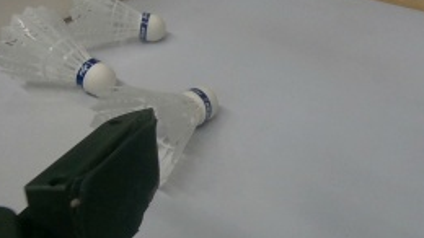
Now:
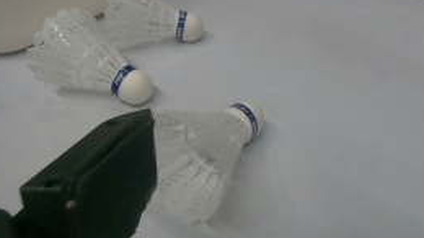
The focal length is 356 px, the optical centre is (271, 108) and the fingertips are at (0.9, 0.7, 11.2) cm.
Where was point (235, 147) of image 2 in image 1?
[189, 126]
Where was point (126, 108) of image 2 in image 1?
[92, 100]
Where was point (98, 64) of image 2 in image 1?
[63, 57]
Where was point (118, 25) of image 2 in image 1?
[83, 24]
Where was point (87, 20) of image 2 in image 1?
[53, 18]
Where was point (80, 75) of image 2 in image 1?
[46, 68]
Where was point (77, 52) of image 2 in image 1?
[43, 47]
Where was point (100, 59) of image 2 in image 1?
[65, 53]
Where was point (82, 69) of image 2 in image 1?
[48, 62]
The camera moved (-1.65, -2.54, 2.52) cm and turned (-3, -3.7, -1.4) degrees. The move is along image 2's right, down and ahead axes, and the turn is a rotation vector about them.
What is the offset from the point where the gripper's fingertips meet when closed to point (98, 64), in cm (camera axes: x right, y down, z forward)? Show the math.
Match in image 1: (63, 57)
Lens distortion: small
Without the rotation = (63, 57) rotated by (3, 3.7, 1.4) degrees = (93, 35)
Shift in y = 35 - 64 = -29 px
Pixels from centre = 35 - 108 = -73 px
Depth = (focal length * move down - pixels from centre * move ahead) / shift = (356 * (-2.54) - (-73) * 2.52) / (-29) = (-904.24 - (-183.96)) / (-29) = -720.28 / (-29) = 24.8 cm
Right of the camera = (x - centre x) * depth / focal length = (98 - 271) * 24.8 / 356 = -12.1 cm
Down from the camera = (y - centre y) * depth / focal length = (64 - 108) * 24.8 / 356 = -3.1 cm
From the fingertips = (right, down, depth) - fingertips = (-12.1, -3.1, 24.8) - (0.9, 0.7, 11.2) = (-13.0, -3.8, 13.6) cm
Is that point where the fingertips would close? no
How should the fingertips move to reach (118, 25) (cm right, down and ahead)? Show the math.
Match in image 1: (83, 24)
Lens distortion: small
Without the rotation = (83, 24) rotated by (3, 3.7, 1.4) degrees = (111, 3)
Shift in y = 3 - 25 = -22 px
Pixels from centre = 3 - 108 = -105 px
Depth = (focal length * move down - pixels from centre * move ahead) / shift = (356 * (-2.54) - (-105) * 2.52) / (-22) = (-904.24 - (-264.6)) / (-22) = -639.64 / (-22) = 29.1 cm
Right of the camera ~ -12.6 cm
Down from the camera ~ -6.9 cm
From the fingertips = (right, down, depth) - fingertips = (-12.6, -6.9, 29.1) - (0.9, 0.7, 11.2) = (-13.5, -7.6, 17.9) cm
Is that point where the fingertips would close? no
